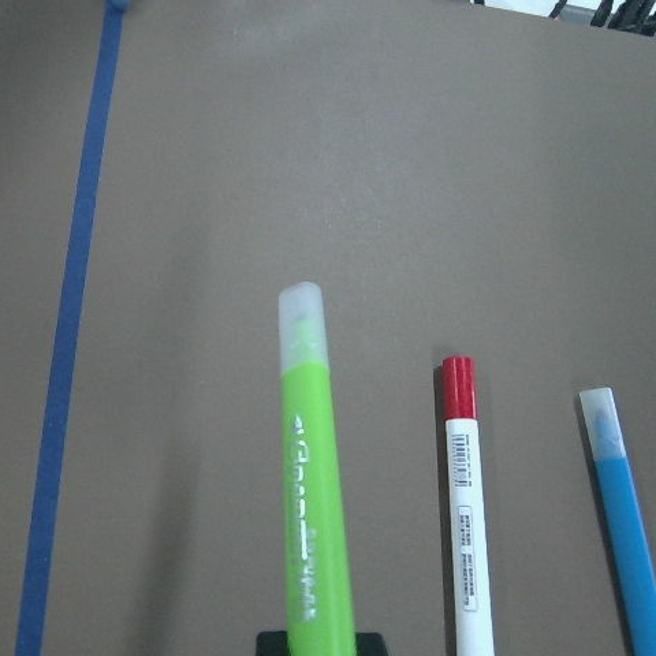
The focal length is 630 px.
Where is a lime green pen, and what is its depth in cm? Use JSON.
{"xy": [317, 561], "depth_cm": 15.7}
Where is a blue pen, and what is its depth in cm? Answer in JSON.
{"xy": [645, 614], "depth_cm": 29.3}
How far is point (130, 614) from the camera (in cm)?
26.6
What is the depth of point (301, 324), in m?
0.205
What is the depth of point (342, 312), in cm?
32.4
